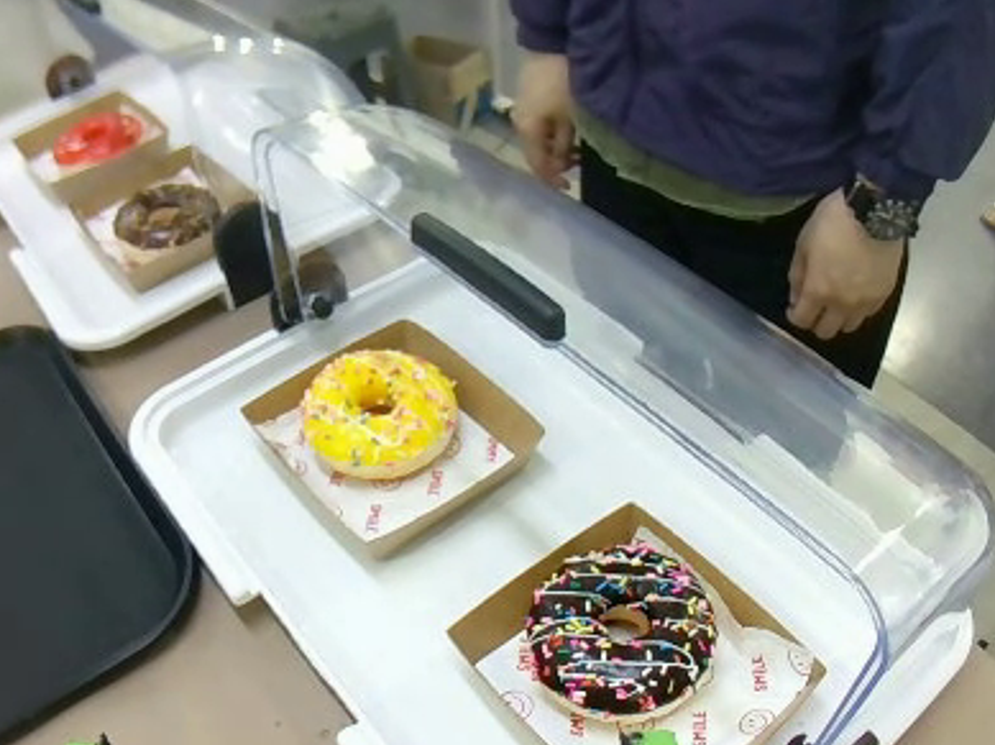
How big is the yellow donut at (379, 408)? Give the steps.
Actual size ≈ 9.4 cm
Edges: (303, 414), (456, 414)
Apparent size = 456 - 303 = 153 px
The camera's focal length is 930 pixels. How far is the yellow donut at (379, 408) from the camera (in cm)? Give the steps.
Distance from the camera = focal length · actual size / apparent size = 930 · 9.4 / 153 = 57.1 cm
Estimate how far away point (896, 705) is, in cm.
41.6
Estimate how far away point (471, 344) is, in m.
0.652
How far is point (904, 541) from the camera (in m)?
0.378
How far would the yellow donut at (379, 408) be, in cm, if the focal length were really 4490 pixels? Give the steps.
Distance from the camera = focal length · actual size / apparent size = 4490 · 9.4 / 153 = 275.9 cm
